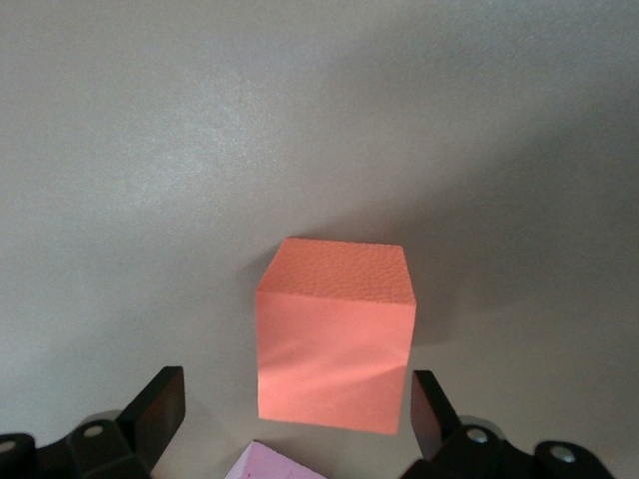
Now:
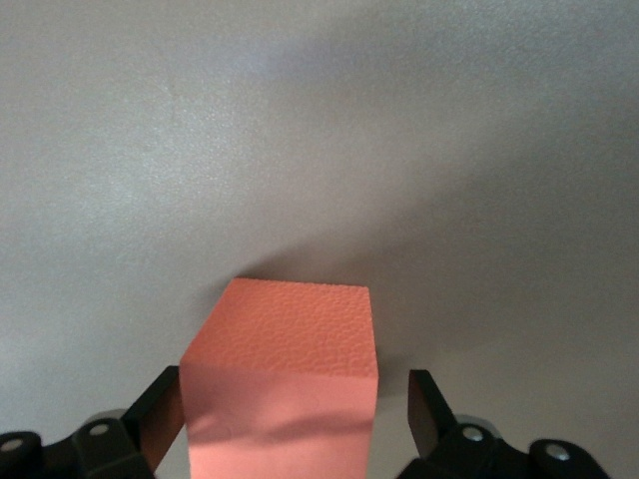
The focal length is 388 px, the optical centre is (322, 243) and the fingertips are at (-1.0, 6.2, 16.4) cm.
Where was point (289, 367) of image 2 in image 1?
[343, 297]
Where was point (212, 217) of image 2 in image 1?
[269, 184]
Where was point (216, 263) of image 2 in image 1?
[271, 225]
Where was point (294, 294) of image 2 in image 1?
[339, 250]
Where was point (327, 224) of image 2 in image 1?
[368, 190]
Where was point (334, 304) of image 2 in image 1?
[375, 257]
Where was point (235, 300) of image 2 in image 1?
[290, 253]
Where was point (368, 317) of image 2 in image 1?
[404, 266]
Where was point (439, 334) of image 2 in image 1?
[463, 289]
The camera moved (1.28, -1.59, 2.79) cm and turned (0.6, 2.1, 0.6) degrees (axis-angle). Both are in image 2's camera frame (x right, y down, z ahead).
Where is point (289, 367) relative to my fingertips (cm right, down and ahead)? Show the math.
In image 1: (343, 297)
Lens distortion: small
Corrected for the turn = (343, 297) rotated by (-0.6, -2.1, -0.6) degrees = (329, 301)
Parallax in y = 301 - 367 = -66 px
Pixels from centre = 301 - 243 = 58 px
Depth = (focal length * move down - pixels from centre * move ahead) / parallax = (388 * (-1.59) - 58 * 2.79) / (-66) = (-616.92 - 161.82) / (-66) = -778.74 / (-66) = 11.8 cm
Right of the camera = (x - centre x) * depth / focal length = (289 - 322) * 11.8 / 388 = -1.0 cm
Down from the camera = (y - centre y) * depth / focal length = (367 - 243) * 11.8 / 388 = 3.8 cm
From the fingertips = (right, down, depth) - fingertips = (-1.0, 3.8, 11.8) - (-1.0, 6.2, 16.4) = (0.0, -2.4, -4.6) cm
Between the fingers? no
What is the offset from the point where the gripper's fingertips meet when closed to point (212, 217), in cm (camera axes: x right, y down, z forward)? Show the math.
In image 1: (269, 184)
Lens distortion: small
Corrected for the turn = (269, 184) rotated by (-0.6, -2.1, -0.6) degrees = (254, 188)
Parallax in x = 254 - 212 = 42 px
Pixels from centre = 254 - 322 = -68 px
Depth = (focal length * move right - pixels from centre * move ahead) / parallax = (388 * 1.28 - (-68) * 2.79) / 42 = (496.64 - (-189.72)) / 42 = 686.36 / 42 = 16.3 cm
Right of the camera = (x - centre x) * depth / focal length = (212 - 322) * 16.3 / 388 = -4.6 cm
Down from the camera = (y - centre y) * depth / focal length = (217 - 243) * 16.3 / 388 = -1.1 cm
From the fingertips = (right, down, depth) - fingertips = (-4.6, -1.1, 16.3) - (-1.0, 6.2, 16.4) = (-3.6, -7.3, -0.1) cm
Between the fingers? no
